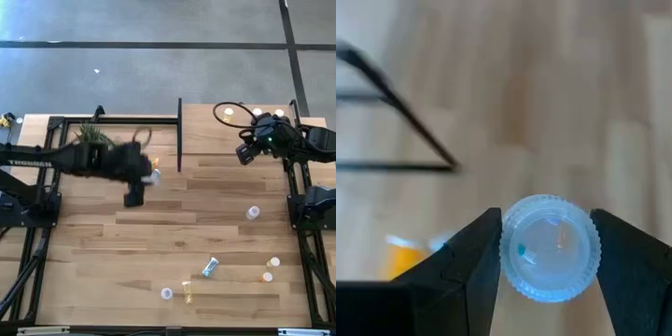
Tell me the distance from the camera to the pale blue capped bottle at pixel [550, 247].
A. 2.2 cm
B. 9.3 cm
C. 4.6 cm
B
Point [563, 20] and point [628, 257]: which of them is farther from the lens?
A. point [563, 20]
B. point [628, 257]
A
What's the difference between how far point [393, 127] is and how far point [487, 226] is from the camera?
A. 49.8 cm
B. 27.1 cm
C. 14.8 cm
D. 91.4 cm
B
